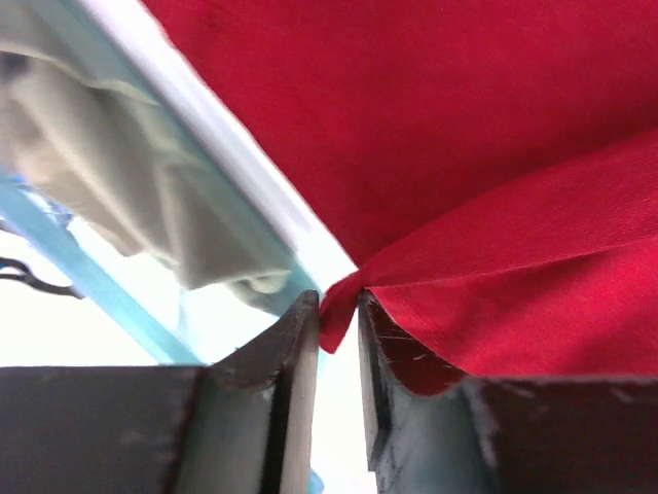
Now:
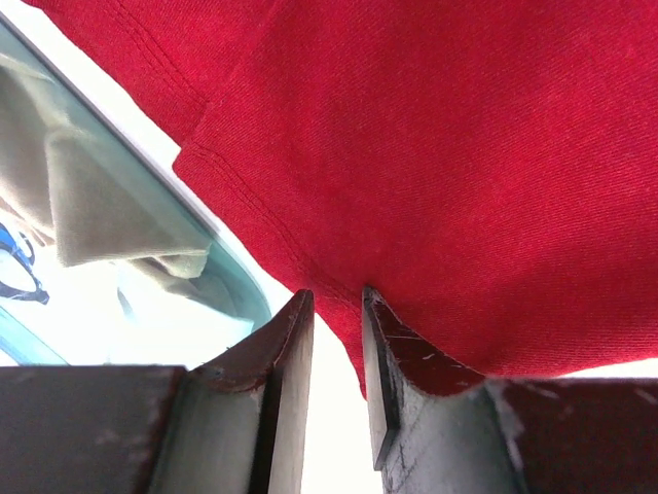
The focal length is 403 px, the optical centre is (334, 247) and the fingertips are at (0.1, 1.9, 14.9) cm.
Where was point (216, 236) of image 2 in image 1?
[295, 256]
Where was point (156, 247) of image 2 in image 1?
[252, 269]
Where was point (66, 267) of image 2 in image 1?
[189, 288]
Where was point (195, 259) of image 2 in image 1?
[280, 278]
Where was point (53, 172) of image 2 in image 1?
[169, 196]
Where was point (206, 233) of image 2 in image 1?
[287, 253]
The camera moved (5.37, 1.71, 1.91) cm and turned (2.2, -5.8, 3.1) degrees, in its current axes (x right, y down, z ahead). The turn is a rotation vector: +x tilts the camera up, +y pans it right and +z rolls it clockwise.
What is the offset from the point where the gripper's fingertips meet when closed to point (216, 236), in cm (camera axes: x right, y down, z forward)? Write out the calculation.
In image 1: (295, 256)
Lens distortion: small
Corrected for the turn = (295, 256) rotated by (-2.2, 5.8, -3.1) degrees = (337, 272)
Disparity in x = 337 - 216 = 121 px
Pixels from centre = 337 - 334 = 3 px
Depth = (focal length * move right - pixels from centre * move ahead) / disparity = (403 * 5.37 - 3 * 1.91) / 121 = (2164.11 - 5.73) / 121 = 2158.38 / 121 = 17.8 cm
Right of the camera = (x - centre x) * depth / focal length = (216 - 334) * 17.8 / 403 = -5.2 cm
Down from the camera = (y - centre y) * depth / focal length = (236 - 247) * 17.8 / 403 = -0.5 cm
Offset = (right, down, depth) - fingertips = (-5.2, -0.5, 17.8) - (0.1, 1.9, 14.9) = (-5.3, -2.4, 2.9) cm
Would the fingertips close on that exact spot? no
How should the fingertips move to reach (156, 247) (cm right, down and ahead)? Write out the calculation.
In image 1: (252, 269)
Lens distortion: small
Corrected for the turn = (252, 269) rotated by (-2.2, 5.8, -3.1) degrees = (295, 287)
Disparity in x = 295 - 156 = 139 px
Pixels from centre = 295 - 334 = -39 px
Depth = (focal length * move right - pixels from centre * move ahead) / disparity = (403 * 5.37 - (-39) * 1.91) / 139 = (2164.11 - (-74.49)) / 139 = 2238.6 / 139 = 16.1 cm
Right of the camera = (x - centre x) * depth / focal length = (156 - 334) * 16.1 / 403 = -7.1 cm
Down from the camera = (y - centre y) * depth / focal length = (247 - 247) * 16.1 / 403 = 0.0 cm
Offset = (right, down, depth) - fingertips = (-7.1, 0.0, 16.1) - (0.1, 1.9, 14.9) = (-7.2, -1.9, 1.2) cm
Would the fingertips close on that exact spot? no
